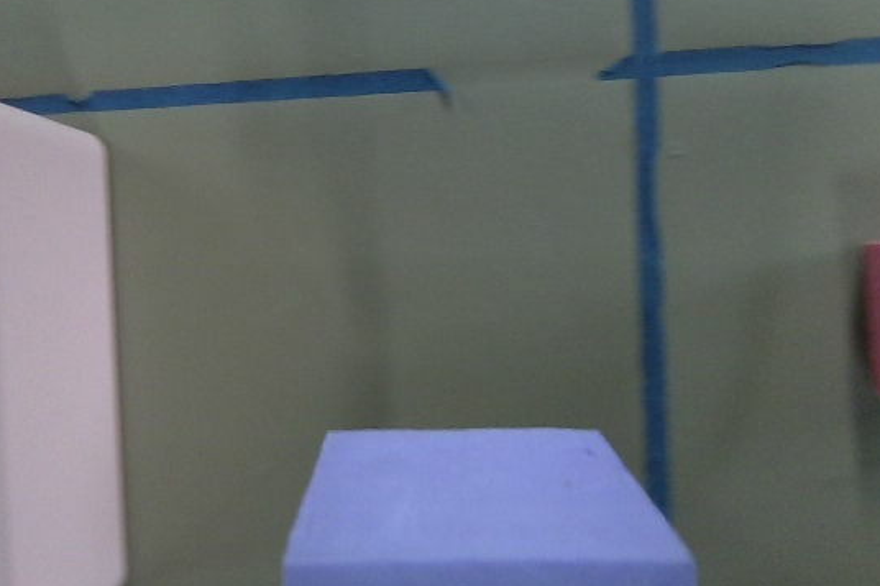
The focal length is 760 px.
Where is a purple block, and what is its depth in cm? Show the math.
Position in the image: (486, 539)
Opposite edges: (289, 536), (677, 536)
Apparent size = 677 - 289 = 388 px
Actual size ≈ 6.8 cm
Distance = focal length × actual size / apparent size = 760 × 6.8 / 388 = 13.3 cm
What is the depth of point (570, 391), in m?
0.326
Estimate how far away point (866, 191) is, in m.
0.300
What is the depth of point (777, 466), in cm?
30.9
